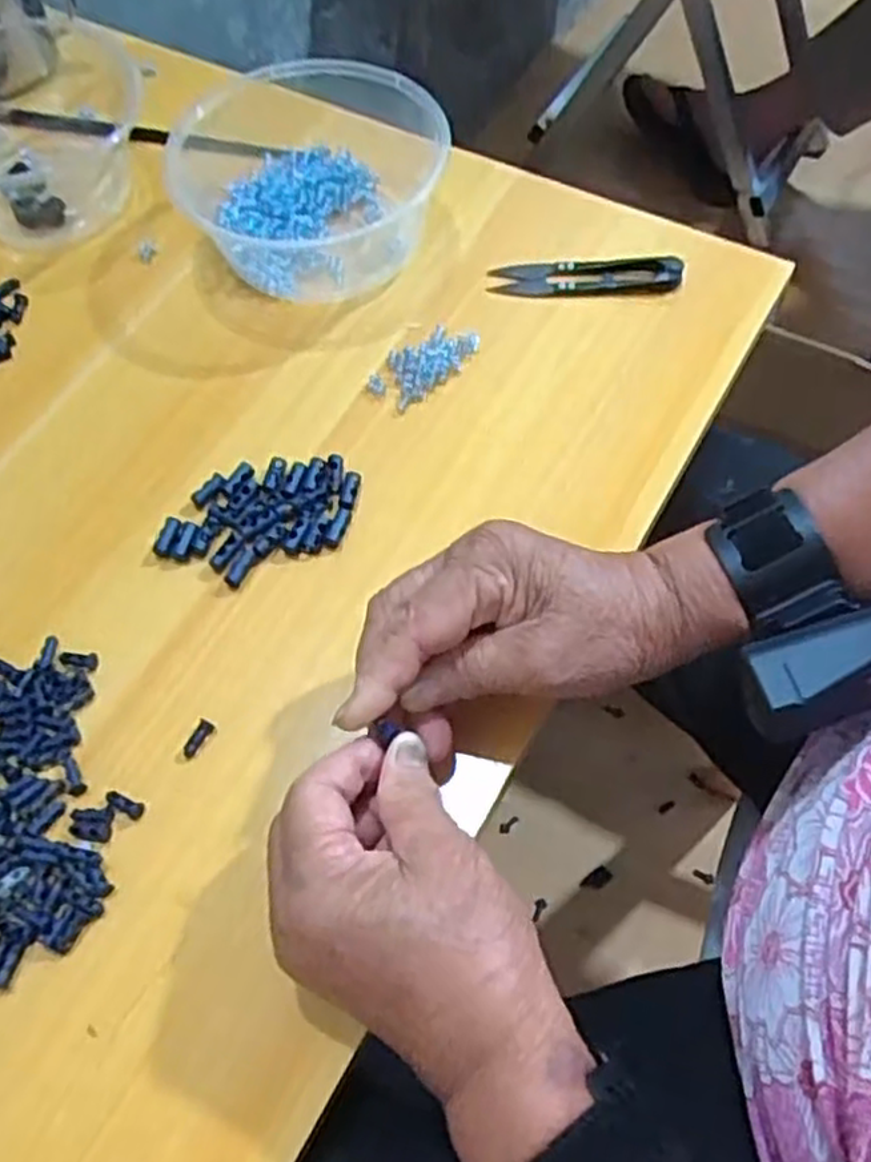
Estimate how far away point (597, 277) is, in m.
0.48
